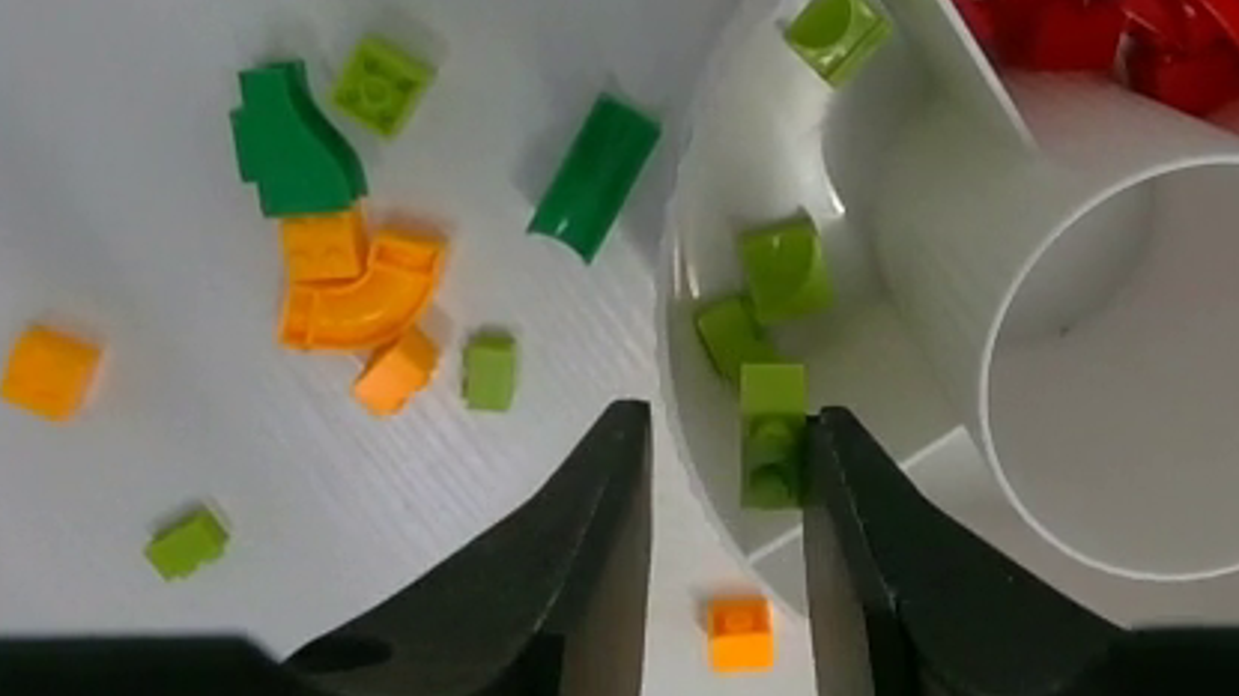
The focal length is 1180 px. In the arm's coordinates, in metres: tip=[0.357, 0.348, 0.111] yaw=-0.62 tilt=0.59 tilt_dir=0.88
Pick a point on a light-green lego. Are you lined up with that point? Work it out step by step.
Light-green lego: pixel (789, 279)
Spot straight below the gripper: (724, 421)
Gap right in the picture ≈ 0.016 m
Gap up in the picture ≈ -0.009 m (measured in the arm's xy plane; from this camera angle, the point appears above the landing spot)
Picture right, in the arm's axes = (cos(yaw), sin(yaw)) = (cos(-0.62), sin(-0.62)) = (0.814, -0.581)
Picture up, in the arm's axes = (-sin(yaw), cos(yaw)) = (0.581, 0.814)
Move = gap right · picture right + gap up · picture up = 0.016 · (0.814, -0.581) + (-0.009) · (0.581, 0.814) = (0.008, -0.017) m
New position = tip + move = (0.357, 0.348) + (0.008, -0.017) = (0.365, 0.331) m
Distance to move = √(0.008² + (-0.017)²) = 0.019 m
Lined up (within 0.02 m)? 0.019 < 0.02, so yes
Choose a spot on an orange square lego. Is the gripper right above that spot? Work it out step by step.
Orange square lego: pixel (52, 368)
Spot straight below the gripper: (724, 421)
Gap right in the picture ≈ -0.149 m
Gap up in the picture ≈ -0.036 m (measured in the arm's xy plane; from this camera angle, the point appears above the landing spot)
Picture right, in the arm's axes = (cos(yaw), sin(yaw)) = (cos(-0.62), sin(-0.62)) = (0.814, -0.581)
Picture up, in the arm's axes = (-sin(yaw), cos(yaw)) = (0.581, 0.814)
Move = gap right · picture right + gap up · picture up = -0.149 · (0.814, -0.581) + (-0.036) · (0.581, 0.814) = (-0.142, 0.057) m
New position = tip + move = (0.357, 0.348) + (-0.142, 0.057) = (0.215, 0.405) m
Distance to move = √((-0.142)² + 0.057²) = 0.153 m
Lined up (within 0.02 m)? 0.153 ≥ 0.02, so no
